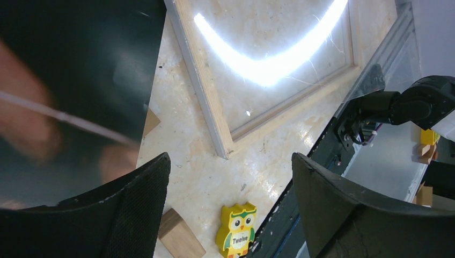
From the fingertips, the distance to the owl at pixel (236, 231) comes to 20 cm.
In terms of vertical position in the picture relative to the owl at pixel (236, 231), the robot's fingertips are further up.
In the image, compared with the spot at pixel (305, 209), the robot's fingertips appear higher.
